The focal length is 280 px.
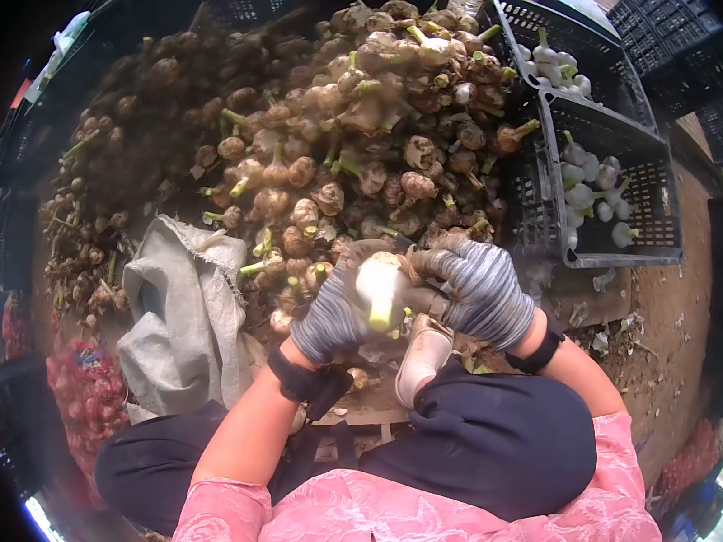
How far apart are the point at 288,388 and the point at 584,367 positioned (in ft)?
0.989

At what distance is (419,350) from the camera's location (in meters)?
0.483

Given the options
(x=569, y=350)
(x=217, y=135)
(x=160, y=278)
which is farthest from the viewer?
(x=217, y=135)

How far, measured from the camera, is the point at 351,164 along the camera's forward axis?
445 mm

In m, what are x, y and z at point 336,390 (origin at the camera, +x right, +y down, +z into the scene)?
(-0.031, 0.138, 0.301)

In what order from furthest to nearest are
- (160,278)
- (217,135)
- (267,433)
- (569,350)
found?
1. (217,135)
2. (160,278)
3. (267,433)
4. (569,350)

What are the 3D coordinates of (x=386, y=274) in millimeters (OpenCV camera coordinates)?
(23, 3, 261)

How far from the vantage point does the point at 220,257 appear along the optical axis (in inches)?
18.03

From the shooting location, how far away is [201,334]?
1.379 ft

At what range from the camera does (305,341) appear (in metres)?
0.262

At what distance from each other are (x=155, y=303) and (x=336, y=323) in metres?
0.473

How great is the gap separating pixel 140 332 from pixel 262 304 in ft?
0.900

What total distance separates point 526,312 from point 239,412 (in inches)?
11.76

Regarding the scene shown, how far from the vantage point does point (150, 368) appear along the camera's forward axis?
392 mm

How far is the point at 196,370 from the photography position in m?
0.412

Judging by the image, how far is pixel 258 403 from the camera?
24.2 cm

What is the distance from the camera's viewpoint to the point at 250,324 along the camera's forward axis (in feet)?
1.749

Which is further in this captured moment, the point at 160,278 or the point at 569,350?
the point at 160,278

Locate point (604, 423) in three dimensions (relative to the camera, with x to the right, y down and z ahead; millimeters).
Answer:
(255, 161, 175)

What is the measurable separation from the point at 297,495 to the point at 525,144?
624mm

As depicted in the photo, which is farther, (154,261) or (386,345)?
(386,345)

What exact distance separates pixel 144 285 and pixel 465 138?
2.297 feet
